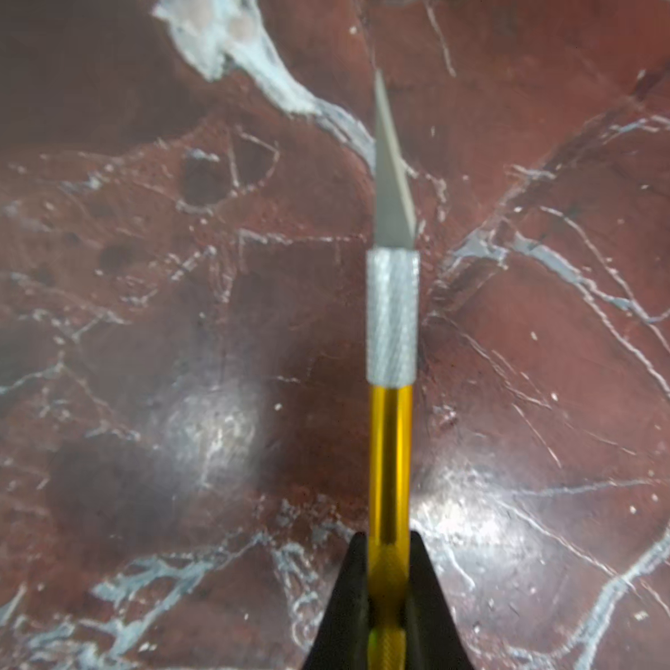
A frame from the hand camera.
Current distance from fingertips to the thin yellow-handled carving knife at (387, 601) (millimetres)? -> 22
